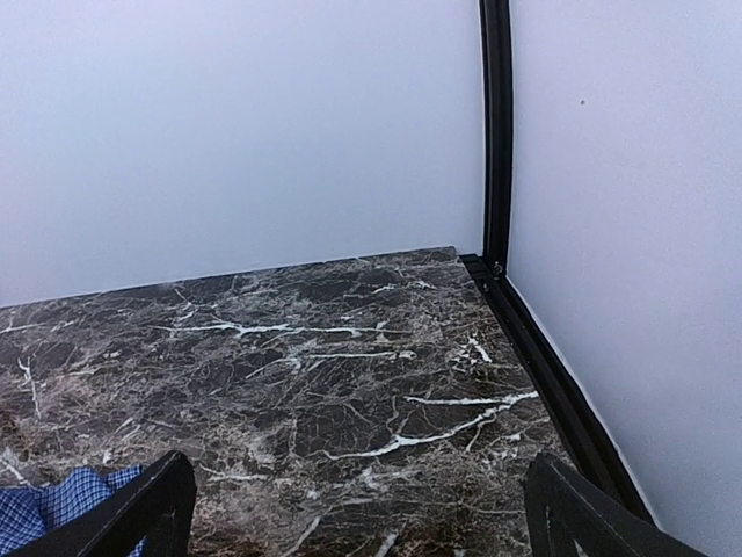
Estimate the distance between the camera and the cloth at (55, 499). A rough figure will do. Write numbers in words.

two hundred thirty-one millimetres

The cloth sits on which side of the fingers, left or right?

left

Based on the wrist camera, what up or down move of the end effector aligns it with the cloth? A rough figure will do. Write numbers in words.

one hundred eighty-two millimetres down

